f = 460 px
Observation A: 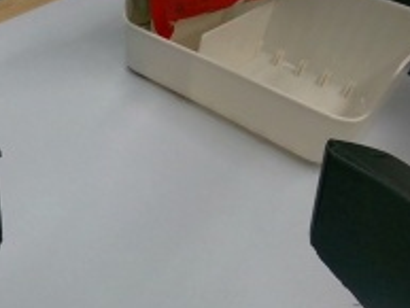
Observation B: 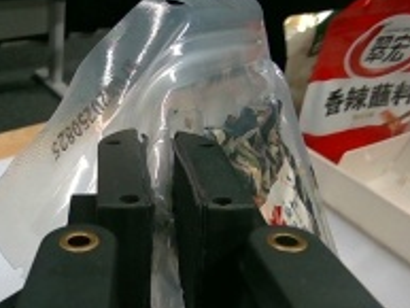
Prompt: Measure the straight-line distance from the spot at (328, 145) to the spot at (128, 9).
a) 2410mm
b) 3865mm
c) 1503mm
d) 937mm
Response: a)

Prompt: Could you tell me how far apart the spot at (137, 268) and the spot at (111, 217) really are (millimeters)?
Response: 11mm

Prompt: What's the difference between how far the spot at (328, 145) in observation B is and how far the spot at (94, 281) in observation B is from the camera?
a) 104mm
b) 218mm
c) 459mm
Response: c)

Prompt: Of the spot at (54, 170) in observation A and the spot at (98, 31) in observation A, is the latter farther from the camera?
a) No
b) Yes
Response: b)

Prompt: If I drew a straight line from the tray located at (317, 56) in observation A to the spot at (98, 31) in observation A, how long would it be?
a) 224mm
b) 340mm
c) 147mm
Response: a)

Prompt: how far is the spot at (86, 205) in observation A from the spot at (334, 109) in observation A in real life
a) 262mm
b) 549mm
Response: a)

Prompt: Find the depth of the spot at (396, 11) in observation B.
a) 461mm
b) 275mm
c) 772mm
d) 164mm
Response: a)

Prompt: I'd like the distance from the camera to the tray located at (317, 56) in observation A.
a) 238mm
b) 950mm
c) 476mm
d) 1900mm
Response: c)

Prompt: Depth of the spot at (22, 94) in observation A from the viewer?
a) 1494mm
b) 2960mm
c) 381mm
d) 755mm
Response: c)

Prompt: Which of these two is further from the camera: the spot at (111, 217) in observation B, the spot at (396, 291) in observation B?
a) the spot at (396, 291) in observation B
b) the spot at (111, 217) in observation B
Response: a)

